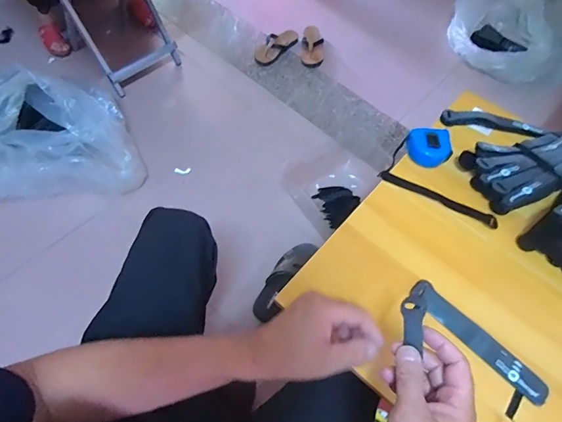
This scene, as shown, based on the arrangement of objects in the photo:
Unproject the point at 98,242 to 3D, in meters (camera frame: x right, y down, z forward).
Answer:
(-0.541, 0.094, 1.096)

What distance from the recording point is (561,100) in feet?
4.761

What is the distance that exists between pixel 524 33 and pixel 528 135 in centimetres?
133.5

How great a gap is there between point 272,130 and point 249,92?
0.598ft

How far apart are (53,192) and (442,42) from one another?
1.722m

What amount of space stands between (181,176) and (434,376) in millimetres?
991

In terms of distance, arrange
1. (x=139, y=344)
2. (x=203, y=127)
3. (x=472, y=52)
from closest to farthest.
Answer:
(x=139, y=344)
(x=203, y=127)
(x=472, y=52)

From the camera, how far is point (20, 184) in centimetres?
103.5

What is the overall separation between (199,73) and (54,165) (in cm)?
62.2

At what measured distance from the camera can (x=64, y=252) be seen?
3.506 feet

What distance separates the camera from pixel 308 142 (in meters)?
1.239

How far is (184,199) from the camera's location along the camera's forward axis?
115.3 cm

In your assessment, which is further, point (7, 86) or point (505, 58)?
point (505, 58)

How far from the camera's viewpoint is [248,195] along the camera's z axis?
1.181m

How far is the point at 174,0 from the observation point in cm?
178.9

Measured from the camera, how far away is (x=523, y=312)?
0.537 meters

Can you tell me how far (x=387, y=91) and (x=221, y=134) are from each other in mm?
689

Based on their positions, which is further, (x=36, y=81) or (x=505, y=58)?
(x=505, y=58)

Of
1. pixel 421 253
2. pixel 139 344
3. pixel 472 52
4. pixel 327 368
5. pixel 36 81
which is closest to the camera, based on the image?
pixel 327 368

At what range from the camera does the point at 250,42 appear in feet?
5.080

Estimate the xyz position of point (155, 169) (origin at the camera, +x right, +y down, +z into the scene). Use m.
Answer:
(-0.402, -0.131, 1.182)

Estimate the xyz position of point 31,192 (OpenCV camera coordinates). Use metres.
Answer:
(-0.712, -0.051, 1.052)

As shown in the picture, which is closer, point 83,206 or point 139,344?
point 139,344
